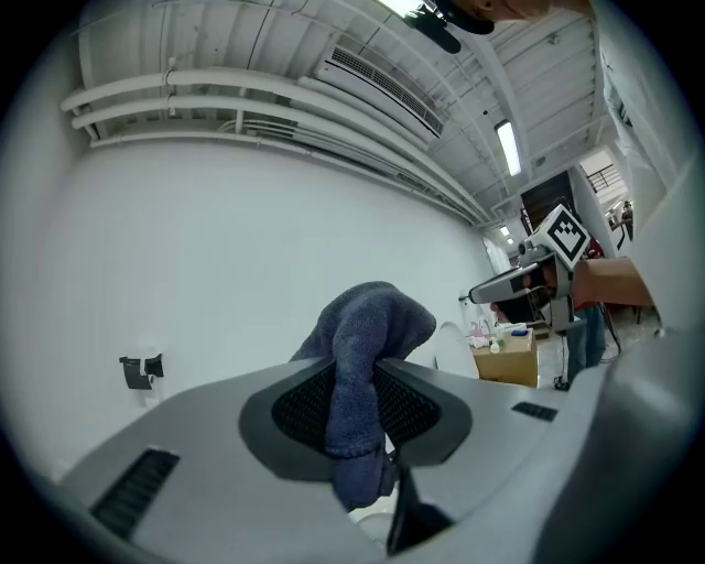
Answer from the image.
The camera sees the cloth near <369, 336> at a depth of 4.1 inches.
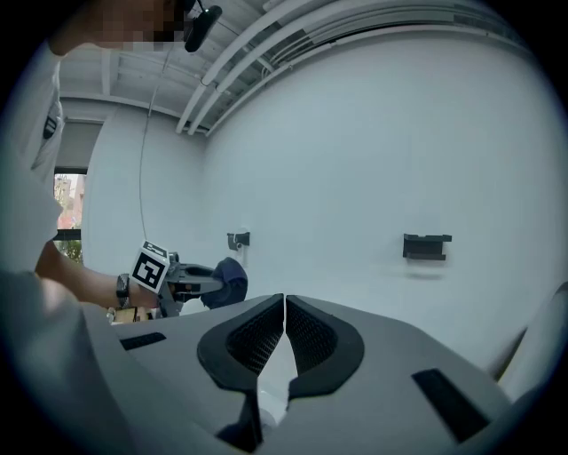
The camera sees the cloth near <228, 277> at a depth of 10.4 inches.
